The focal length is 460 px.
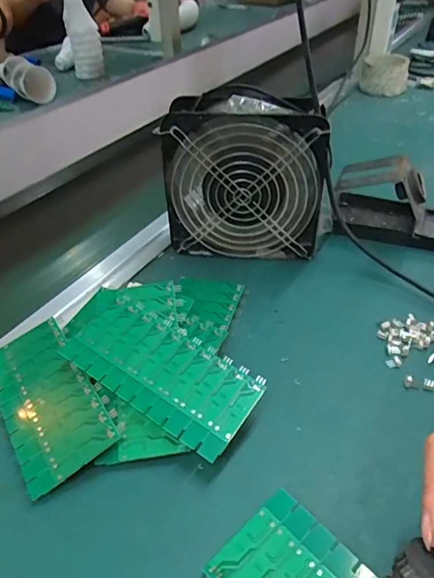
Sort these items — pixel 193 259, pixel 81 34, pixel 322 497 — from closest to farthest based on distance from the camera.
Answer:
pixel 322 497, pixel 193 259, pixel 81 34

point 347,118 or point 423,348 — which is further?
point 347,118

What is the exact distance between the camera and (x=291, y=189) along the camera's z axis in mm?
431

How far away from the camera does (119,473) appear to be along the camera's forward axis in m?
0.294

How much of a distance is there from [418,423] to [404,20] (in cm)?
179.7

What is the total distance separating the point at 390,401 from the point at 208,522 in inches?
6.27

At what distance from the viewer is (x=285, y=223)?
45.3 cm

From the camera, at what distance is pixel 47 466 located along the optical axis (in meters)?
0.292

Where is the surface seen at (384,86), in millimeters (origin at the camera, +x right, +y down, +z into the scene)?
(337, -407, 927)

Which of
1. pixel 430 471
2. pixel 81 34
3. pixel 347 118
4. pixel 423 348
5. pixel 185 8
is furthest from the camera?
pixel 185 8

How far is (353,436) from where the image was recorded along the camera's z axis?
0.315 m

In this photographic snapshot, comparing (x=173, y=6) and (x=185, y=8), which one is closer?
(x=173, y=6)

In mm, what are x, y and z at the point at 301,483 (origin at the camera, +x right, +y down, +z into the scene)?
(53, 121, 287)

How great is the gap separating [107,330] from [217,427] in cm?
11.1

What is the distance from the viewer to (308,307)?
423 mm

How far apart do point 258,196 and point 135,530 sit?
29.7 cm

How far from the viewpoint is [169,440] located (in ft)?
0.995

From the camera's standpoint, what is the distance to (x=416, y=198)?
0.481 meters

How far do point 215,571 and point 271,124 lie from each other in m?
0.335

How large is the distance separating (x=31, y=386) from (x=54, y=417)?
1.52 inches

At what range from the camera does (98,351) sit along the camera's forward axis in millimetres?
333

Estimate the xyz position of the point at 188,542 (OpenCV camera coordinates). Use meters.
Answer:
(-0.016, 0.146, 0.265)

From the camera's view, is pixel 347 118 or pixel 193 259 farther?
pixel 347 118
